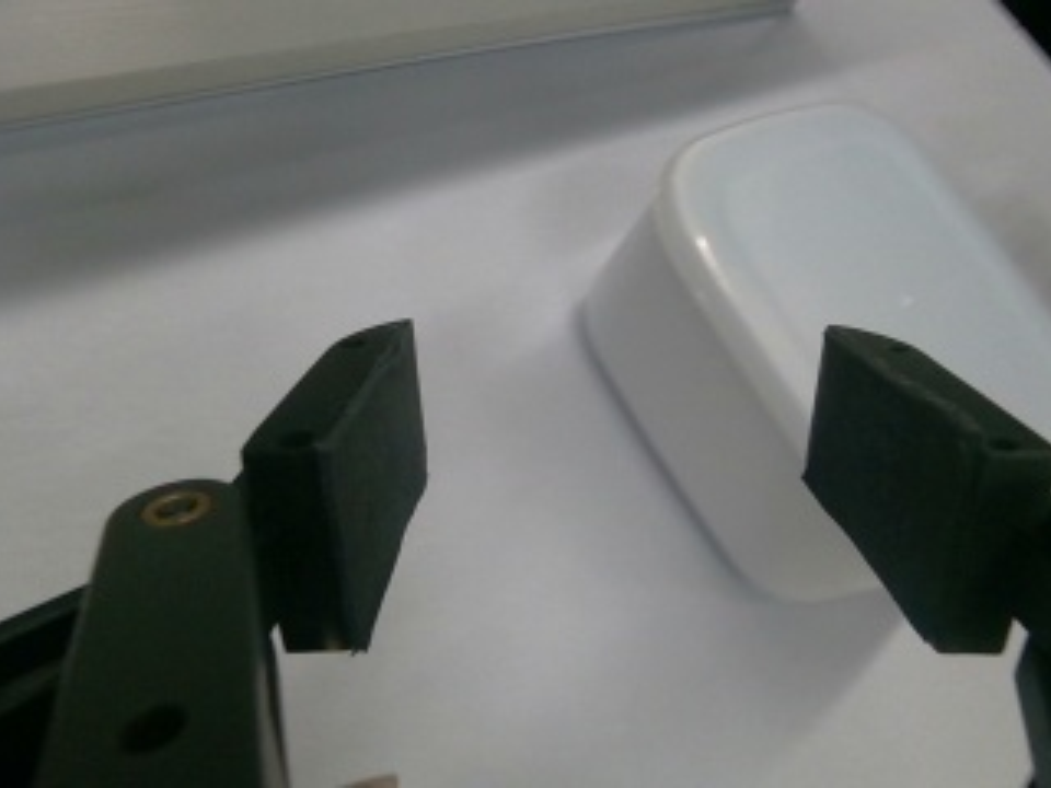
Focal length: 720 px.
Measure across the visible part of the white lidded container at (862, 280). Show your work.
Physical size ~ 12.3 cm
Edge pixels: (663, 468), (993, 241)
Size in the image = sqrt((993 - 663)**2 + (468 - 241)**2) = 401 px
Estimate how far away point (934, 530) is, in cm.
8.1
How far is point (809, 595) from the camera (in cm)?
19.1
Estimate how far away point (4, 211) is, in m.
0.163
